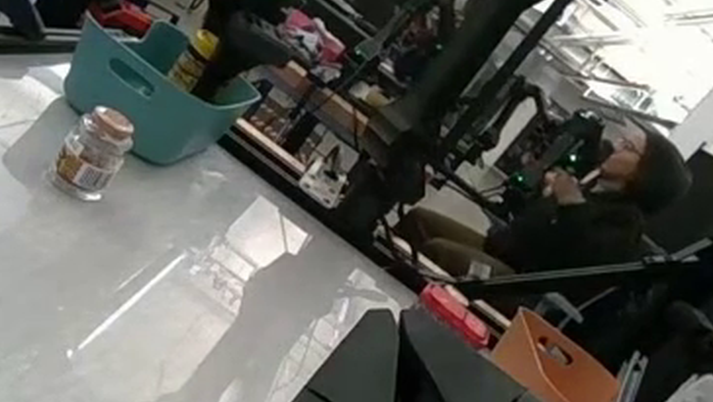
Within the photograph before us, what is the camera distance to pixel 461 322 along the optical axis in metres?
0.512

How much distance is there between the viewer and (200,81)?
2.034 feet

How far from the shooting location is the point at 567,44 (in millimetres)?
4467

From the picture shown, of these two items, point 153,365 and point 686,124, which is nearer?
point 153,365

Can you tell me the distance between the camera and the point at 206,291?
1.512 feet

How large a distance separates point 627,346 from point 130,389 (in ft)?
2.113

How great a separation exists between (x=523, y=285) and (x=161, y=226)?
1.496 feet

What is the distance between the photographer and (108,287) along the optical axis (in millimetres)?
388

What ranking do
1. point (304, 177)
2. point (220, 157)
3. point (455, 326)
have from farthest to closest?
point (304, 177), point (220, 157), point (455, 326)

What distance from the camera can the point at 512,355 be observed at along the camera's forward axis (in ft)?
2.017

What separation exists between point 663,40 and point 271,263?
4358mm

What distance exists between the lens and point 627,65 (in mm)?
4311

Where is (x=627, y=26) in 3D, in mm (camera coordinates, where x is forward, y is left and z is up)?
(4310, -1807, 1157)

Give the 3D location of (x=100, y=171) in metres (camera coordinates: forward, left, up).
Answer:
(0.453, 0.183, 0.021)

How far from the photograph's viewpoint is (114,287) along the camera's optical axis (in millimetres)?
391

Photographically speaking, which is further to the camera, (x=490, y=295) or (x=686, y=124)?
(x=686, y=124)

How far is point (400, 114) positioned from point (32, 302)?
1.561ft

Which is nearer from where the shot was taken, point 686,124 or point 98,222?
point 98,222

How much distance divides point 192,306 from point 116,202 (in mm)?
112

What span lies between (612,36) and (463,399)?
474.0cm

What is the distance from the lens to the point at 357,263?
725mm

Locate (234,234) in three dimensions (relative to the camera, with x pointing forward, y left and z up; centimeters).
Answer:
(57.6, 11.1, -3.1)

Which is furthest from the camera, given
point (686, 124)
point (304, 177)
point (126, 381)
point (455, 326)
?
point (686, 124)
